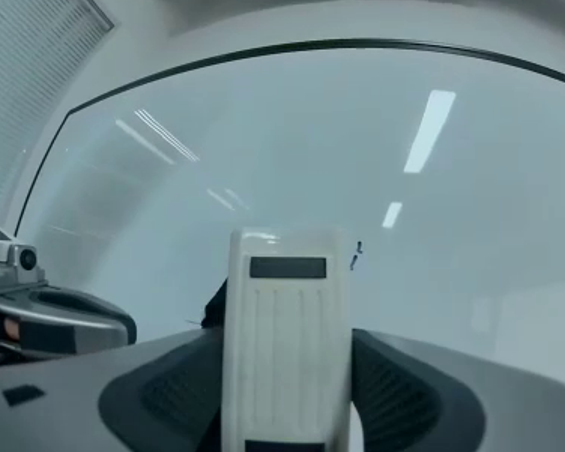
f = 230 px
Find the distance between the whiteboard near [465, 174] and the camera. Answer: About 17.0 cm.
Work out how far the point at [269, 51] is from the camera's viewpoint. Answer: About 28.3 cm.
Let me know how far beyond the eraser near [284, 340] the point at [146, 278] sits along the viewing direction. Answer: About 14.8 cm.
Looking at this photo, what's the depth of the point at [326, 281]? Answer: About 8.6 cm.
